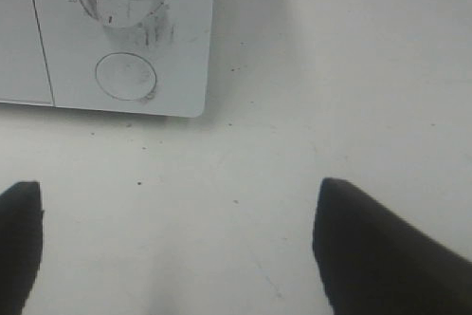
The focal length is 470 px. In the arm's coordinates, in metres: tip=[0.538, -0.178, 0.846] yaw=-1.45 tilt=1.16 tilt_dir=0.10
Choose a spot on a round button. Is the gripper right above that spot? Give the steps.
Round button: at (125, 76)
Going straight down, the gripper lands: below the picture
Offset right in the picture ≈ -0.024 m
Offset up in the picture ≈ 0.138 m
Picture right, in the arm's axes = (cos(yaw), sin(yaw)) = (cos(-1.45), sin(-1.45)) = (0.121, -0.993)
Picture up, in the arm's axes = (-sin(yaw), cos(yaw)) = (0.993, 0.121)
Move = offset right × picture right + offset up × picture up = -0.024 × (0.121, -0.993) + 0.138 × (0.993, 0.121) = (0.134, 0.041) m
New position = tip + move = (0.538, -0.178) + (0.134, 0.041) = (0.672, -0.137) m
Length of the move = √(0.134² + 0.041²) = 0.140 m
Lined up (within 0.02 m)? 0.140 ≥ 0.02, so no
